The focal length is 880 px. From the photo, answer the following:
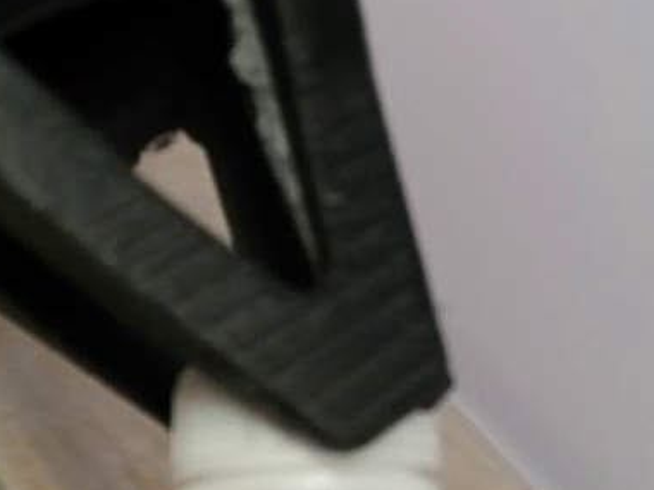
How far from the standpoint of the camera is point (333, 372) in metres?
0.081

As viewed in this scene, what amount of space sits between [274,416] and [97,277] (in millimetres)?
21

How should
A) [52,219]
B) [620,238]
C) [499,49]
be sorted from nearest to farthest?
1. [52,219]
2. [620,238]
3. [499,49]

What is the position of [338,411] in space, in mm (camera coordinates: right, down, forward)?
(1, 15, 80)

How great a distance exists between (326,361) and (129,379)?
42 mm

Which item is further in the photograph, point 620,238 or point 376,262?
point 620,238

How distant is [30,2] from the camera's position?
0.090 meters

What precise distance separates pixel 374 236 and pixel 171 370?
0.137 ft

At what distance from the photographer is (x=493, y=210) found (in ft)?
2.061

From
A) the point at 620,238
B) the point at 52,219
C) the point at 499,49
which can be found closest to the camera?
the point at 52,219

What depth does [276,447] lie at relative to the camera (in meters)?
0.082

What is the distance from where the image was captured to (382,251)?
86mm

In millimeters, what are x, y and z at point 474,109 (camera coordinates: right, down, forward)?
(107, -99, 631)

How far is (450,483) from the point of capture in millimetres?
535

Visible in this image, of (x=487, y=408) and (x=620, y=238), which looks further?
(x=487, y=408)

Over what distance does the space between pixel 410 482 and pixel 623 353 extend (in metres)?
0.536

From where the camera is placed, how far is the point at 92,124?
4.97 inches

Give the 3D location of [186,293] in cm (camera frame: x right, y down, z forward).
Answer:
(-1.3, 0.4, 7.9)

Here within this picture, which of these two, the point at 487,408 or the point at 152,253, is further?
the point at 487,408

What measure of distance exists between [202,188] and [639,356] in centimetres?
33.5

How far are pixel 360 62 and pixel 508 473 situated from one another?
0.541 m

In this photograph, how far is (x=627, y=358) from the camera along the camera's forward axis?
580 millimetres

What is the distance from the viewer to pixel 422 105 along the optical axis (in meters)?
0.653
